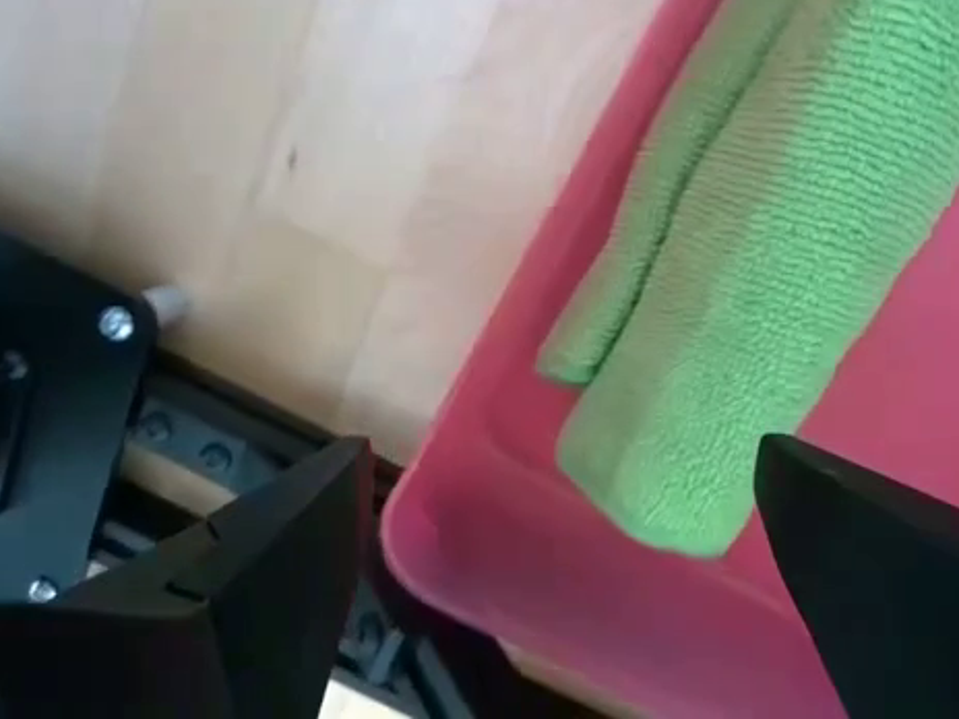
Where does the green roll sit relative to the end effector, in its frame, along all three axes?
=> Right 0.048 m / up 0.032 m / forward 0.029 m
